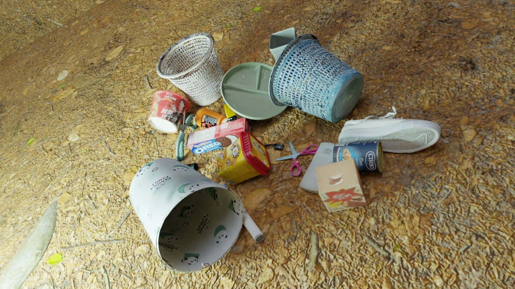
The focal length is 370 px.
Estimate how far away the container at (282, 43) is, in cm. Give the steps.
Edges: (294, 27), (272, 54)
Real size parallel to the image plane ≈ 11.8 cm
Size in the image = √((294 - 272)² + (54 - 27)²) = 35 px
Distance from the camera = focal length × real size / size in the image = 370 × 11.8 / 35 = 124.7 cm
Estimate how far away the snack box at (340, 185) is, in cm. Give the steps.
Edges: (333, 162), (346, 209)
Real size parallel to the image plane ≈ 11.4 cm
Size in the image = √((346 - 333)² + (209 - 162)²) = 49 px
Distance from the camera = focal length × real size / size in the image = 370 × 11.4 / 49 = 86.1 cm
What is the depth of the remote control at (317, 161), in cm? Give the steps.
Edges: (330, 142), (307, 191)
Real size parallel to the image plane ≈ 14.2 cm
Size in the image = √((330 - 307)² + (191 - 142)²) = 54 px
Distance from the camera = focal length × real size / size in the image = 370 × 14.2 / 54 = 97.3 cm
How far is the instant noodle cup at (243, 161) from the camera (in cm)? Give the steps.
Edges: (216, 164), (266, 151)
Real size parallel to the image plane ≈ 14.5 cm
Size in the image = √((266 - 216)² + (164 - 151)²) = 52 px
Distance from the camera = focal length × real size / size in the image = 370 × 14.5 / 52 = 103.2 cm
